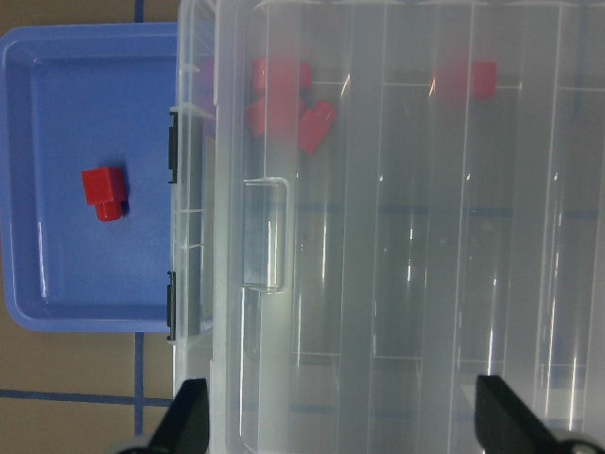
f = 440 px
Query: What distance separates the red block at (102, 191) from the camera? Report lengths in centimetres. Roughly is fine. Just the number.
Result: 47
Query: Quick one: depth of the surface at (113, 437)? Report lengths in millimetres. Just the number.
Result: 523
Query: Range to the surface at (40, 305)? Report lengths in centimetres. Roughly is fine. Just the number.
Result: 50
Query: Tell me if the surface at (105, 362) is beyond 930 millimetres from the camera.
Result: no
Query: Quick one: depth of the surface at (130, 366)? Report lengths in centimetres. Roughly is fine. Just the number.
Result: 51
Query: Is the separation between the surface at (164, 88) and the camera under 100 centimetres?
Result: yes
